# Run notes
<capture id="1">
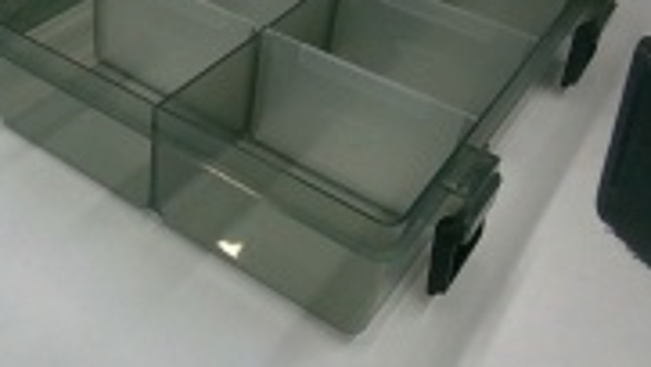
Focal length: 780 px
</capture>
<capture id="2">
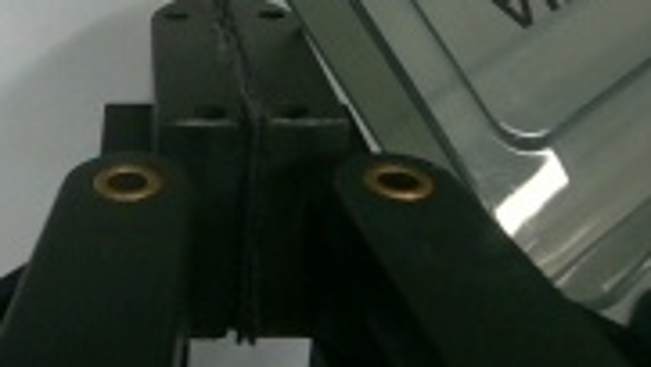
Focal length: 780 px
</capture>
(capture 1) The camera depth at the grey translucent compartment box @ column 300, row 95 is 23 cm.
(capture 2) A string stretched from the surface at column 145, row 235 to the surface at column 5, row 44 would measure 5 cm.
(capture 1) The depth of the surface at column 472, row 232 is 21 cm.
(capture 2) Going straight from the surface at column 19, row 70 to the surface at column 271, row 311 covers 5 cm.
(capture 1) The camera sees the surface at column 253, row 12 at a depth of 28 cm.
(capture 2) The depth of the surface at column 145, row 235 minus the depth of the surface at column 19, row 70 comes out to -3 cm.
